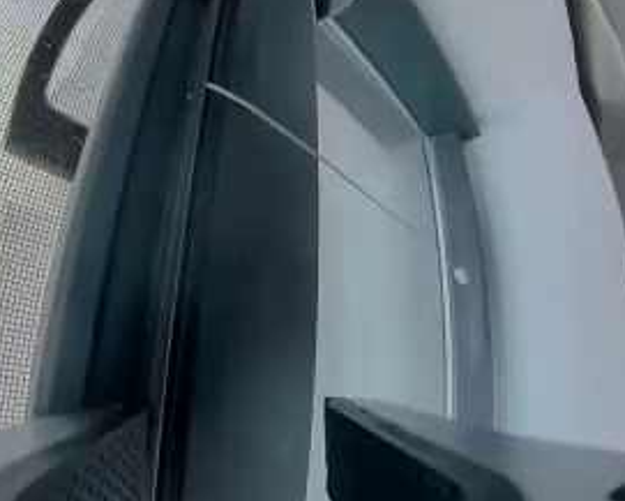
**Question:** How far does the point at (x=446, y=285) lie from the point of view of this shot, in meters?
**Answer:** 0.716

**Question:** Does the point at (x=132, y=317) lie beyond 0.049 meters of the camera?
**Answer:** yes

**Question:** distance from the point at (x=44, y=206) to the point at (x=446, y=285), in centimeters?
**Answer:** 71.1

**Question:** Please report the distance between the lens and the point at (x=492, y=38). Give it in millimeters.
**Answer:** 573

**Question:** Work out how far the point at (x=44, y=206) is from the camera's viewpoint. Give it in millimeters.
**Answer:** 143

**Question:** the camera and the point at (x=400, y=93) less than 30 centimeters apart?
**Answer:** no

